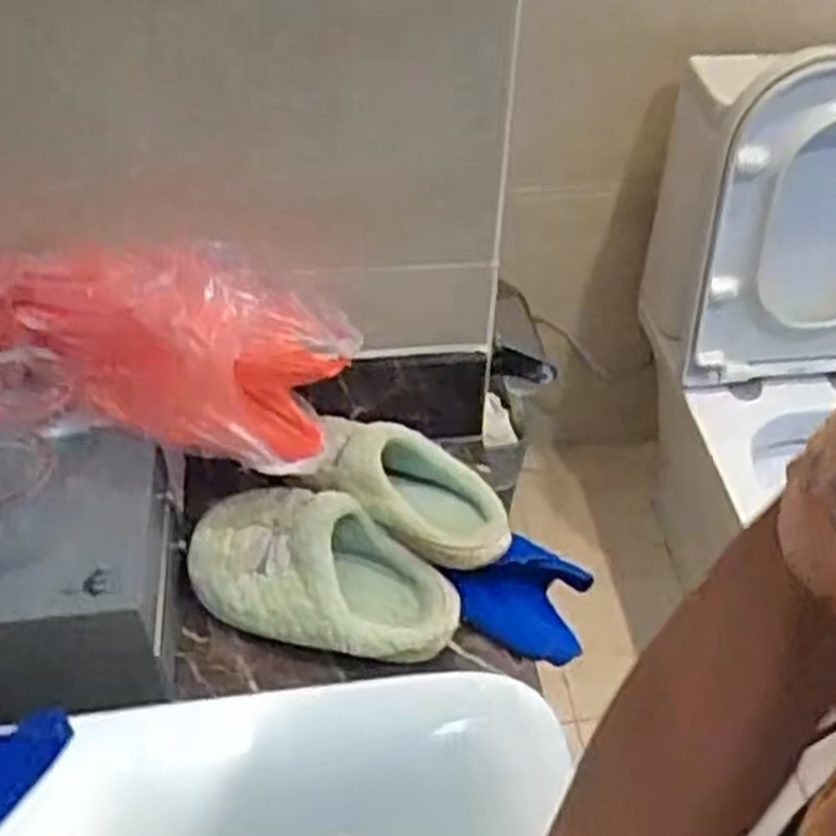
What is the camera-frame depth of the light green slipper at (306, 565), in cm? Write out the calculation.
Edge pixels: (186, 551), (460, 602)
Physical size across the view ≈ 21.0 cm
Apparent size = √((460 - 186)² + (602 - 551)²) = 279 px
Focal length ≈ 980 px
Distance = focal length · physical size / apparent size = 980 · 21.0 / 279 = 73.8 cm
